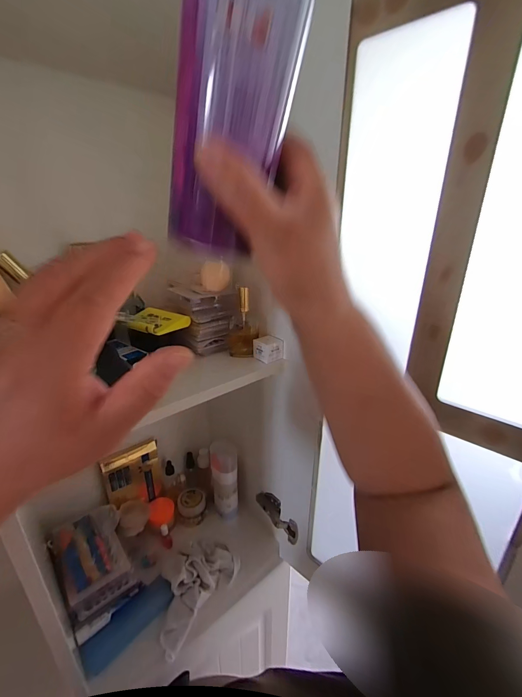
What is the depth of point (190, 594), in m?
0.570
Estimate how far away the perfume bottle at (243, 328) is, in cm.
53.4
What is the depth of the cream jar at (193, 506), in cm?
74.6
